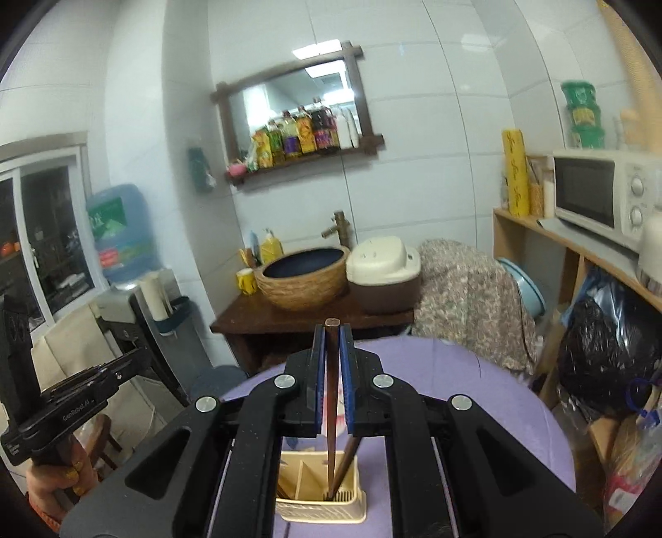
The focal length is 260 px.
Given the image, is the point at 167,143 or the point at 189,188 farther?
the point at 189,188

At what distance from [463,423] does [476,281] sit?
763 millimetres

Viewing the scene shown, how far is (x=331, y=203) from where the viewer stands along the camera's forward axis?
1163 millimetres

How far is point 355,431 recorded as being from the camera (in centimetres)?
6.7

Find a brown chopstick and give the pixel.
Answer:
(331, 414)

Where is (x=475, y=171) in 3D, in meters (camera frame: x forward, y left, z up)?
(0.989, -0.667, 0.447)

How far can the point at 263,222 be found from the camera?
49.09 inches

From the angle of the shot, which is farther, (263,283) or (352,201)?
(352,201)

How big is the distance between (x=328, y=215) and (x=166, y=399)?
1.188 m

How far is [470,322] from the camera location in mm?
718

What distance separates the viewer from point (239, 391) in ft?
1.826

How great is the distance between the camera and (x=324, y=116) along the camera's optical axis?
929mm

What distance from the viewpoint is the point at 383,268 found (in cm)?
72.1

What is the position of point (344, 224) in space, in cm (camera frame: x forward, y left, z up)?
(110.9, -5.8, 19.0)

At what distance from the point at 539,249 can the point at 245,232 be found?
1480mm

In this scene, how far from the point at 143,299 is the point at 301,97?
1.105m

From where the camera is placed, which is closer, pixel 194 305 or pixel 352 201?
pixel 194 305

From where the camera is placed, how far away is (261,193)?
1197 millimetres
